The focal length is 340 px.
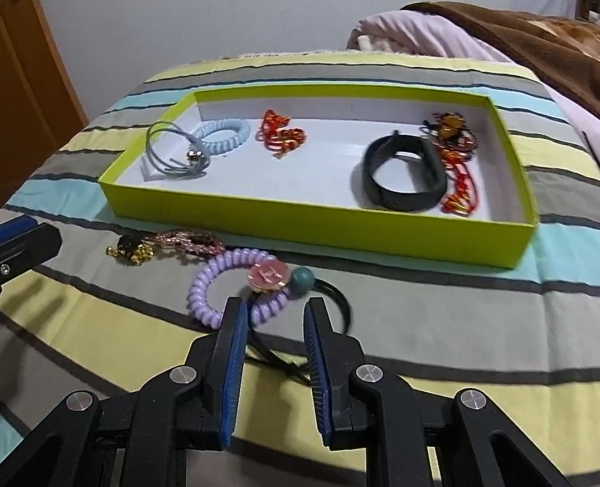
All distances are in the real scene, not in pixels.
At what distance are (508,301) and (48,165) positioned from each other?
1.524 ft

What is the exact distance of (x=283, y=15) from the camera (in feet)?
3.684

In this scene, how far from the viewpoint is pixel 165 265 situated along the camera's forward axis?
7.90 inches

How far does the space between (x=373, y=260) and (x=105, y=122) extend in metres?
0.395

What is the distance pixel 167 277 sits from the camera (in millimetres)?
193

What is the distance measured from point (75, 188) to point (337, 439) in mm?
323

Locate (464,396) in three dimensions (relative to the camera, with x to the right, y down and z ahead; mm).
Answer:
(40, 37, 70)

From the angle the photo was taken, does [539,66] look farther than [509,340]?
Yes

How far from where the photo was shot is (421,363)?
0.142 meters

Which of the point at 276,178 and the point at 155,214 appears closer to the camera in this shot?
the point at 155,214

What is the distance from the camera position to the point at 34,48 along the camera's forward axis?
2.176ft

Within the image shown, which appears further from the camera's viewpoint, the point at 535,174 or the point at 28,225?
the point at 535,174

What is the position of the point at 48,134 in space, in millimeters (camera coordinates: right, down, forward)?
(-841, -358, 881)

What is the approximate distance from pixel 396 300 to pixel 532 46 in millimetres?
617

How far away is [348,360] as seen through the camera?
0.292 ft

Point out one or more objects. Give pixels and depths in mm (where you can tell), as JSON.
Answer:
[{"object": "purple coil tie", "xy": [219, 286]}, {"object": "black band", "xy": [403, 175]}, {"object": "striped bed", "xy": [554, 322], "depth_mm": 138}]

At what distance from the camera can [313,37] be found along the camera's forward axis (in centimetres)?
121.3

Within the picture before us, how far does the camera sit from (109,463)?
0.061 metres
